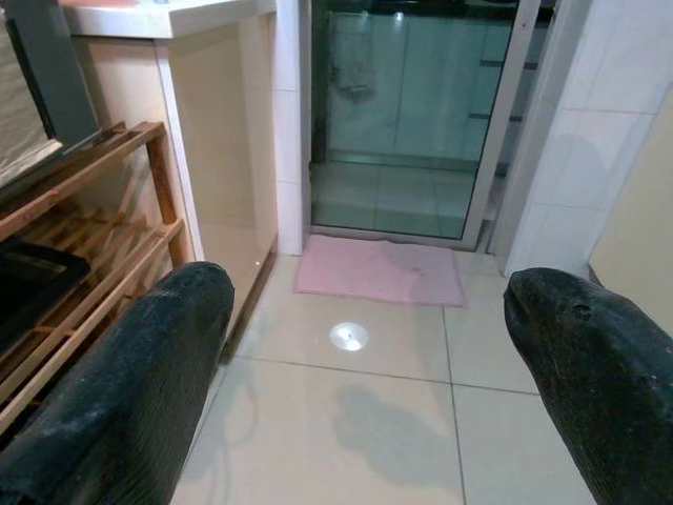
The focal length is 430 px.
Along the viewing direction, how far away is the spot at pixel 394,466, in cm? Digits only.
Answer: 85.0
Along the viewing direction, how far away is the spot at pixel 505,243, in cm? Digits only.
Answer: 131.4
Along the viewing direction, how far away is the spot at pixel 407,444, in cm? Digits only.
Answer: 88.4
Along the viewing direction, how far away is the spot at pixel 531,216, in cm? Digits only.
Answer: 119.7
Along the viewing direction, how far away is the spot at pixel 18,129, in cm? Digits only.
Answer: 44.8
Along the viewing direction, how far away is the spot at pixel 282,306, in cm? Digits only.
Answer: 121.6
